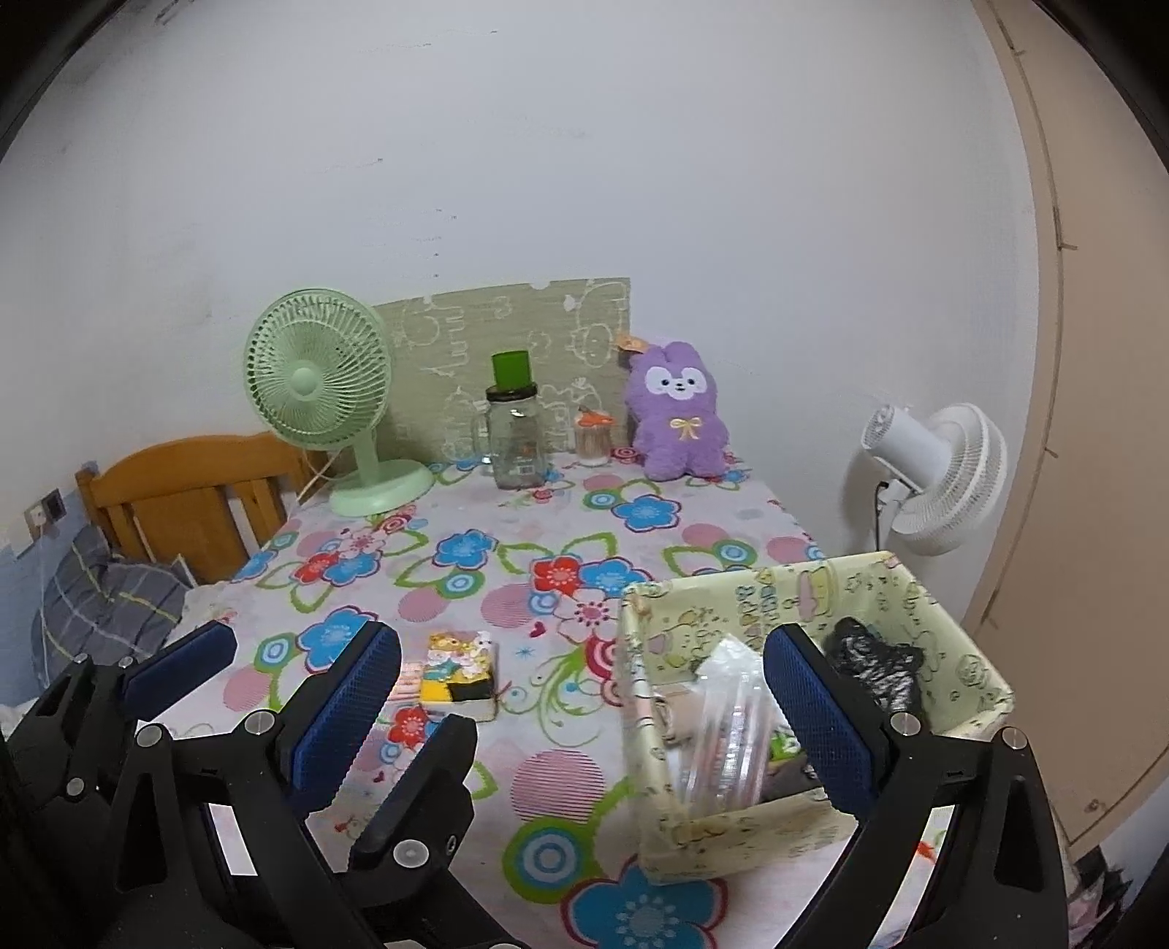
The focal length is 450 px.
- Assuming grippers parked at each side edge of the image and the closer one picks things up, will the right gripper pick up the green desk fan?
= no
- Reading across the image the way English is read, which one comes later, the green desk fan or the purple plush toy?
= the purple plush toy
